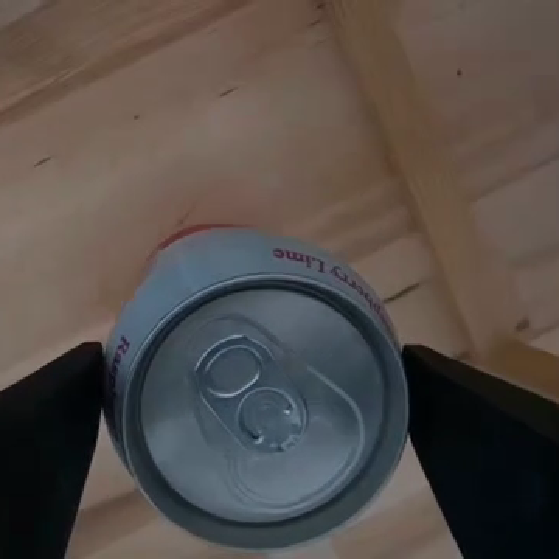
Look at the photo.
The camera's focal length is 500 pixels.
Input: What width must the gripper clear to close on the can? I need it in centimeters. Reply in plain English.
Output: 6.0cm or so.
